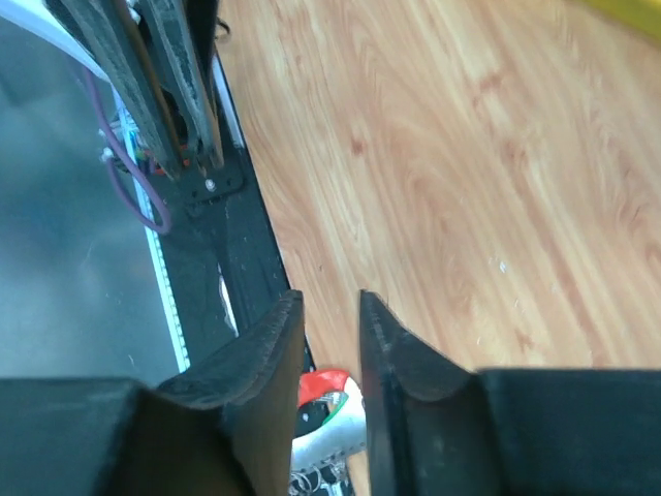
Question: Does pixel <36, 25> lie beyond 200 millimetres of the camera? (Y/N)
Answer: Y.

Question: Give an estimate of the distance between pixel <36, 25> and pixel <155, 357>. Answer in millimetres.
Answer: About 310 millimetres.

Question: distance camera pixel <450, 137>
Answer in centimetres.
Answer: About 48.1 centimetres.

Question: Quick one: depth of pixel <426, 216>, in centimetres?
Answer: About 46.5 centimetres.

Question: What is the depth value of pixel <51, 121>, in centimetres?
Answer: About 51.7 centimetres.

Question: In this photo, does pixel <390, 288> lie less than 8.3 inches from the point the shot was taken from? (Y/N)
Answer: N.

